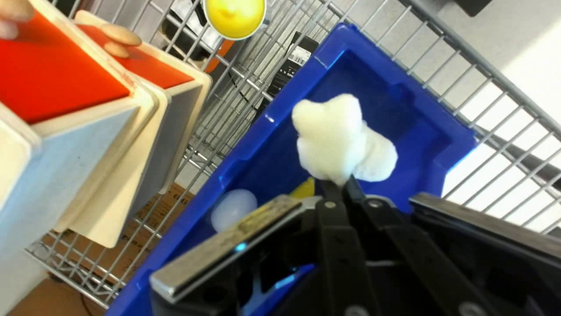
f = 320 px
* **camera depth of the tray at (420, 145):** 10.4 inches
* **point (211, 187) camera range:** 8.9 inches
* **sensor-to-point (258, 260) distance:** 4.1 inches
* **point (220, 180) camera depth:** 8.8 inches
